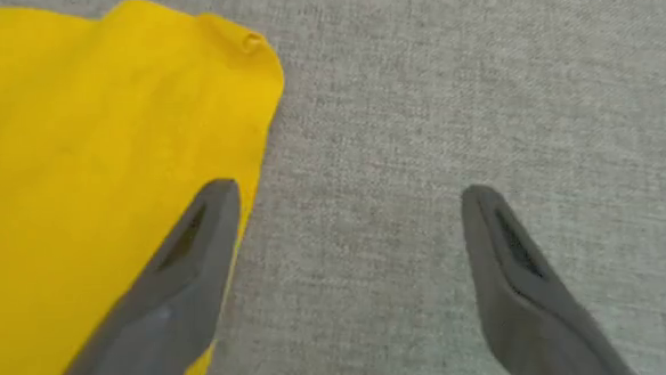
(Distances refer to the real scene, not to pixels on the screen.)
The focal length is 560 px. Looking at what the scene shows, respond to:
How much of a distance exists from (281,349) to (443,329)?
0.107ft

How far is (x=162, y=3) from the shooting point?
138mm

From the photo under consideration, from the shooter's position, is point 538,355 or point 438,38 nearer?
point 538,355

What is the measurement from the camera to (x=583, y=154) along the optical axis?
13.2 cm

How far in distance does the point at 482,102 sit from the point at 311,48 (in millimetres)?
44

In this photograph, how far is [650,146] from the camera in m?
0.134

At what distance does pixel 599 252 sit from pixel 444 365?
0.141ft

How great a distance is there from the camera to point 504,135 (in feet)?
0.433

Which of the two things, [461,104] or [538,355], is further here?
[461,104]

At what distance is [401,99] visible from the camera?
133 mm

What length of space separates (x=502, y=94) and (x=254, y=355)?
8.3 cm

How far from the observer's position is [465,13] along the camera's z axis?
0.144 metres

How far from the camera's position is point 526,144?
5.19 inches

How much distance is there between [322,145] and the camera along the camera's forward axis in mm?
128

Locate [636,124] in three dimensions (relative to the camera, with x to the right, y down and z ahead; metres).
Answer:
(0.074, -0.015, 0.136)

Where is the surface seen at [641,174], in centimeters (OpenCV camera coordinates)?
(7.2, -0.3, 13.1)

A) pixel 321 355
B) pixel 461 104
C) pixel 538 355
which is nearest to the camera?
pixel 538 355

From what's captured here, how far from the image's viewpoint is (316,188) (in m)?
0.124

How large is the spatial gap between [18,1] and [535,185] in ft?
0.436

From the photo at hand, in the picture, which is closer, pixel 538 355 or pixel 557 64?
pixel 538 355

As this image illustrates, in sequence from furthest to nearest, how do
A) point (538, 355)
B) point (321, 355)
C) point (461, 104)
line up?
point (461, 104)
point (321, 355)
point (538, 355)

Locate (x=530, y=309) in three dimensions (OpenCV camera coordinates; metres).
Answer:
(0.028, 0.017, 0.081)

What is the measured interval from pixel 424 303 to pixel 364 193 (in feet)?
0.087
